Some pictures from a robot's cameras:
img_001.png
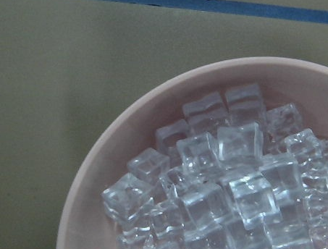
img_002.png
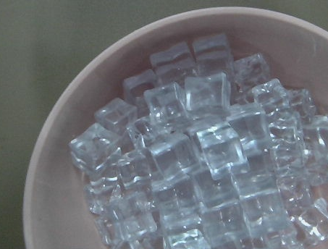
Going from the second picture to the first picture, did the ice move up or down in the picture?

Down.

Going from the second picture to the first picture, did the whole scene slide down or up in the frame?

Down.

